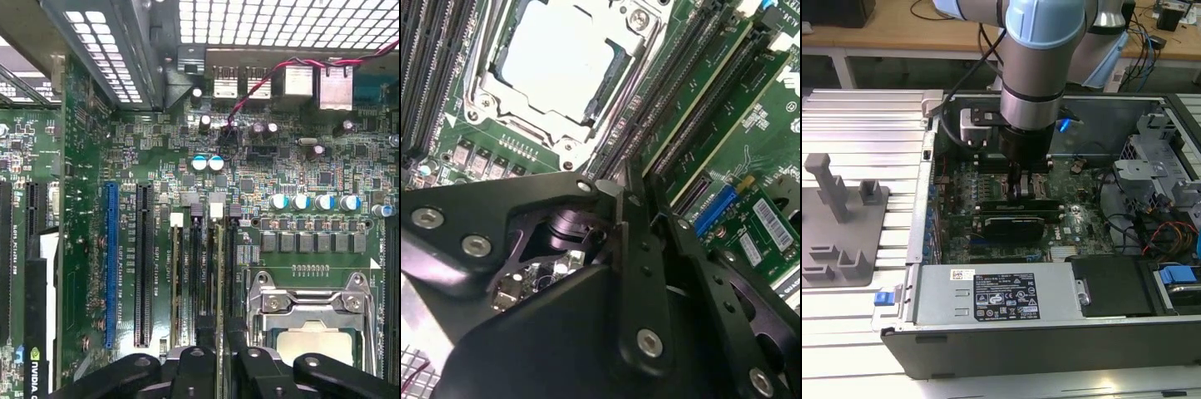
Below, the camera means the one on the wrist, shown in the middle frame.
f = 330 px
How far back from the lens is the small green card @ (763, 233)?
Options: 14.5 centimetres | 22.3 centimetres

14.5 centimetres

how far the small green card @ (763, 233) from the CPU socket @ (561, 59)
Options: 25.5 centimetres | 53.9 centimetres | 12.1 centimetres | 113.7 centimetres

12.1 centimetres

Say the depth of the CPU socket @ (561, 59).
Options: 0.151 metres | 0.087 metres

0.151 metres

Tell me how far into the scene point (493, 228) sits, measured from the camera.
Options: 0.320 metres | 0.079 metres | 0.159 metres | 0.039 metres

0.079 metres

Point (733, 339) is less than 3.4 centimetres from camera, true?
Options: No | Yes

No

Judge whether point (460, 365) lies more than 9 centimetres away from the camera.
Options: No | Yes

No

